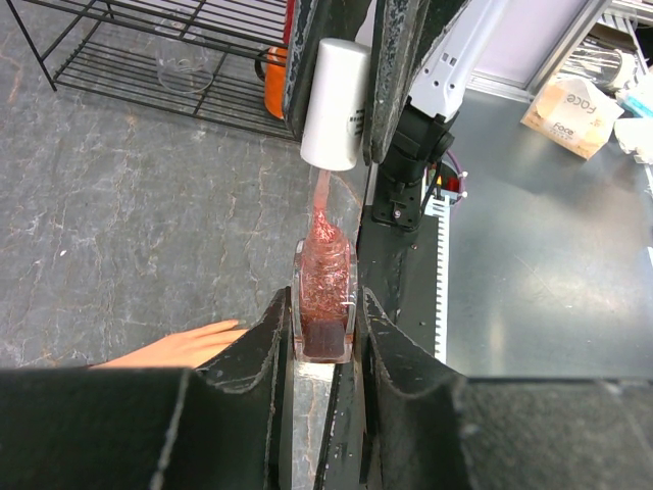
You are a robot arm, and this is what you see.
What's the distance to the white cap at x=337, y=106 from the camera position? 0.099 m.
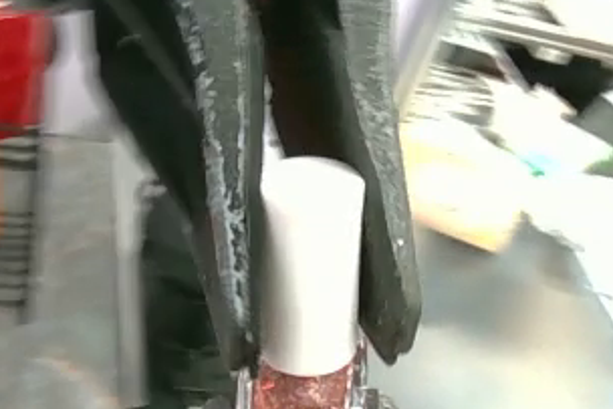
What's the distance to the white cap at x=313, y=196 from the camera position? 0.107 m.
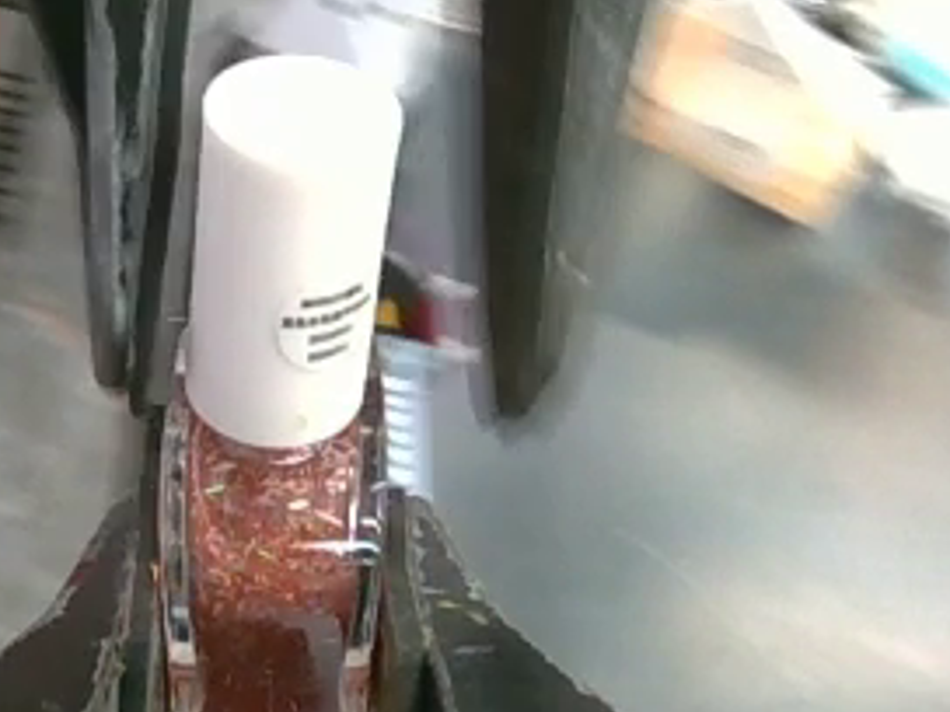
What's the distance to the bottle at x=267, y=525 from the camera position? 0.122 m.
